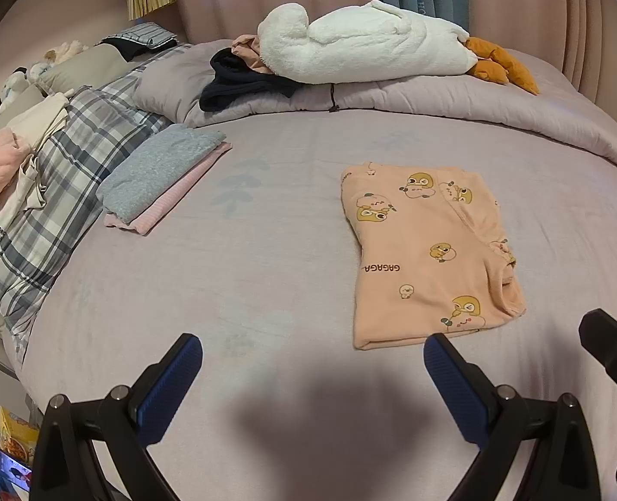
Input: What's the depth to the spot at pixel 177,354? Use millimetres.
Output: Approximately 88mm.
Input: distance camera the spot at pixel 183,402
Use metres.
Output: Estimated at 0.208m.
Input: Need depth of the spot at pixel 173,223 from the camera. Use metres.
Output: Somewhere near 0.387m.
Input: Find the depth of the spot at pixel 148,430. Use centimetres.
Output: It's roughly 5.7cm from the lens.
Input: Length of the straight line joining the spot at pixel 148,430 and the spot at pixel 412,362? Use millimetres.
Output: About 205mm.
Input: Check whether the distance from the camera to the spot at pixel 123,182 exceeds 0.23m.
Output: yes
